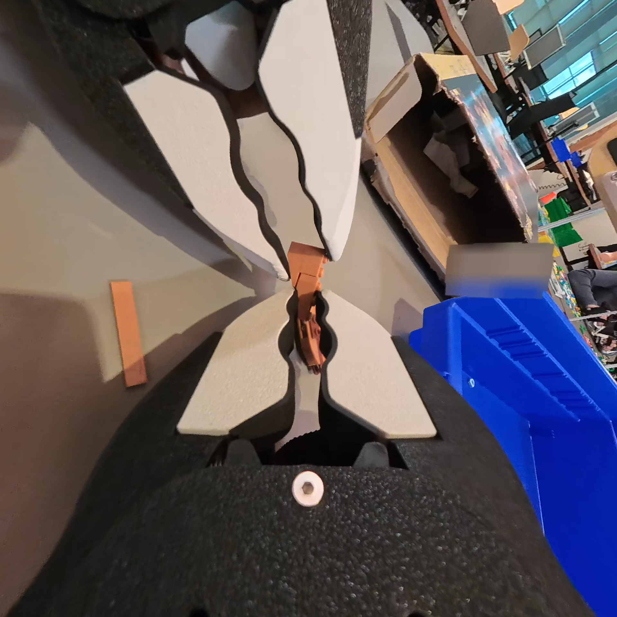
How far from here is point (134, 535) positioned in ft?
0.14

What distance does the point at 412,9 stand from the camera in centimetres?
291.9

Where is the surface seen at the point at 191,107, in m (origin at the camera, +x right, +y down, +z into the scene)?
(-0.039, -0.068, 0.087)

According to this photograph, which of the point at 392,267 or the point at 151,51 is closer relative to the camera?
the point at 151,51

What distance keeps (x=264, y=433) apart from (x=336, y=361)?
0.100ft

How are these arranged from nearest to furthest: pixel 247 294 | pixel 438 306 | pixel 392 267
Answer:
pixel 247 294, pixel 438 306, pixel 392 267

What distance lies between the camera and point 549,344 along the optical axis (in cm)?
21.9

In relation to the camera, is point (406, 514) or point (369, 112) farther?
point (369, 112)

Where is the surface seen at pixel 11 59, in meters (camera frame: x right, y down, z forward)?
(-0.138, -0.116, 0.121)

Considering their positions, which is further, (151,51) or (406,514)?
(151,51)

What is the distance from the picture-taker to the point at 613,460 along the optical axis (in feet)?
0.92

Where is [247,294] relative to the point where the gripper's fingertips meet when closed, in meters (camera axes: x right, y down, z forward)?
(-0.037, 0.000, 0.015)

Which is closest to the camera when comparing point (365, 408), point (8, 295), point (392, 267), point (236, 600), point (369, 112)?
point (236, 600)

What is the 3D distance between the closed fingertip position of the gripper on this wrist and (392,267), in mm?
150

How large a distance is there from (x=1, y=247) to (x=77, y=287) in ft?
0.09

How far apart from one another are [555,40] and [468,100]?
14.308 feet

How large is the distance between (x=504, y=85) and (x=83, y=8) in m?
4.72

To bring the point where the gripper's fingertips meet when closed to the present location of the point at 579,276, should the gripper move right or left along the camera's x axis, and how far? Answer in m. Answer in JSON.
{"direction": "right", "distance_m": 1.698}

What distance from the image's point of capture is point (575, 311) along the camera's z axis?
1.47 metres

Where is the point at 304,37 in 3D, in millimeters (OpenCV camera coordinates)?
(-1, -84, 80)

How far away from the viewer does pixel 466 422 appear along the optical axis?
6.7 centimetres

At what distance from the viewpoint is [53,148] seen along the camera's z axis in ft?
0.40

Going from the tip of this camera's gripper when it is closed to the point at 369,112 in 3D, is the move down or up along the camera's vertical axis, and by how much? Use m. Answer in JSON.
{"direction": "up", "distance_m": 0.216}

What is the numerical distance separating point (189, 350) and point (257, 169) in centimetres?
14.1

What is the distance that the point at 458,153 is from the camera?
423mm

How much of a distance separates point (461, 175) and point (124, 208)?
0.51 metres

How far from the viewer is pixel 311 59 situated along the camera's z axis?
8.3 cm
